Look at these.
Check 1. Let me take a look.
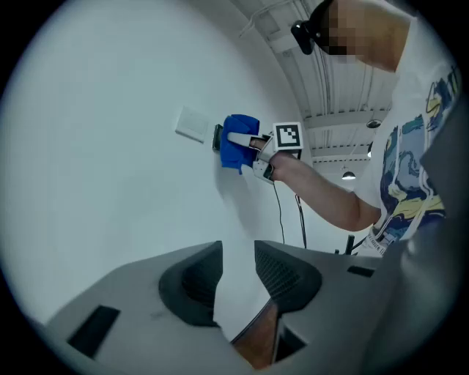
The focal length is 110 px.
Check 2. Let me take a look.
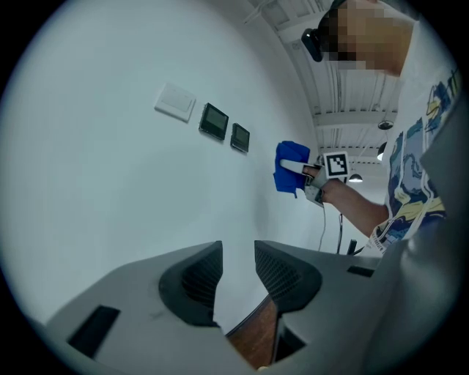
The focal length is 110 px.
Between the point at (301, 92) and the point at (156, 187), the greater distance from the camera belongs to the point at (301, 92).
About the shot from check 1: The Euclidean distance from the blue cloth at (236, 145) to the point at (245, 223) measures 31 cm.
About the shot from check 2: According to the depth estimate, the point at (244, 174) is 40 cm from the camera.
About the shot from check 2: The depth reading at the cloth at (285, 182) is 30 cm.
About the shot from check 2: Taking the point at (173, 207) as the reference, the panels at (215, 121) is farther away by 5 cm.
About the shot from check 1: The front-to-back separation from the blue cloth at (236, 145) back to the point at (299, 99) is 120 cm.
